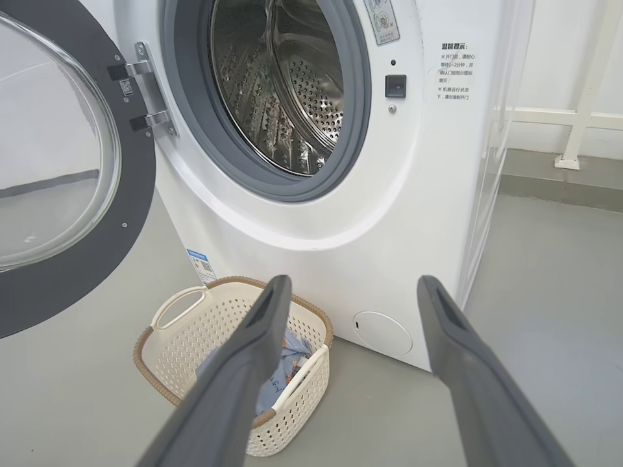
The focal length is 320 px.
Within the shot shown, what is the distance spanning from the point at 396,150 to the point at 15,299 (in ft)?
1.79

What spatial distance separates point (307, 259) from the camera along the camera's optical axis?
20.05 inches

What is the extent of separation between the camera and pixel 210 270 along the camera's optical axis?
0.71 metres

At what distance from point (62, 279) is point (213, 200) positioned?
25.1cm

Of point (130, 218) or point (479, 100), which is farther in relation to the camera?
point (130, 218)

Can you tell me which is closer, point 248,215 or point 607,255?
point 248,215

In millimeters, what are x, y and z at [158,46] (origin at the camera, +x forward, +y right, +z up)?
(456, -212, 259)

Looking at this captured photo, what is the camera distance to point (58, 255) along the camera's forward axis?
49.1cm

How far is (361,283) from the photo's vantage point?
47.1 cm

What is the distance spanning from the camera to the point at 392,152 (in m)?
0.35

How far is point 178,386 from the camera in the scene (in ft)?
1.76

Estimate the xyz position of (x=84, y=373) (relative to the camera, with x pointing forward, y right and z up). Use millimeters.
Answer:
(648, -437, -271)

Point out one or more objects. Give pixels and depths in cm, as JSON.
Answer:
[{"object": "blue sticker", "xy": [201, 265], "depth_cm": 72.7}, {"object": "white railing", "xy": [610, 120], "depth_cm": 79.6}]

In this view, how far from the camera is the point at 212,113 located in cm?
52.3

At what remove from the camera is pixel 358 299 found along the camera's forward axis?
49.4 centimetres

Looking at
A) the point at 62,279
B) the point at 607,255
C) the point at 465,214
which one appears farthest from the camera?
the point at 607,255

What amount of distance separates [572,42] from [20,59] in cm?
119.8

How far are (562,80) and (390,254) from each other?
917mm
